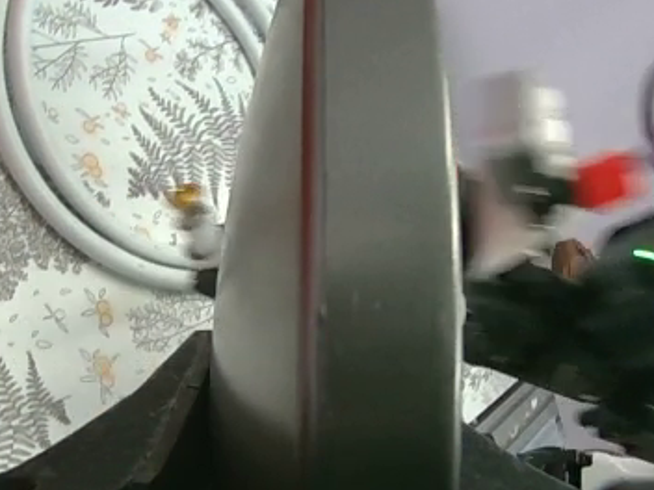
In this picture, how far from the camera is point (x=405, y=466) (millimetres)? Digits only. 66
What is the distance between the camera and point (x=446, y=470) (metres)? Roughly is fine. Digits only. 0.07
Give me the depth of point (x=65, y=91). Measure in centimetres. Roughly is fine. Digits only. 46
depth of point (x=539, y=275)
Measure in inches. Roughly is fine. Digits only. 13
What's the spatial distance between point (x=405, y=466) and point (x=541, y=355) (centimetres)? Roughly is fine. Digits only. 29
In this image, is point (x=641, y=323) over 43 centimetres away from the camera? no
